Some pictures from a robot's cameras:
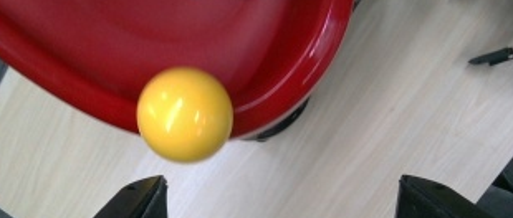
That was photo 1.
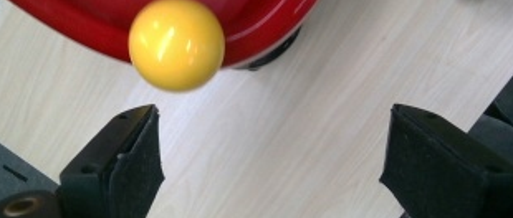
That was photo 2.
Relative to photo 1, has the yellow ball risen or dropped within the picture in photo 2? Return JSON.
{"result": "risen"}
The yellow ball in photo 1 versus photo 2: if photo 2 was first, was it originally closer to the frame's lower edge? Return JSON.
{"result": "no"}
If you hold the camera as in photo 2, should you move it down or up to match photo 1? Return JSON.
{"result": "up"}
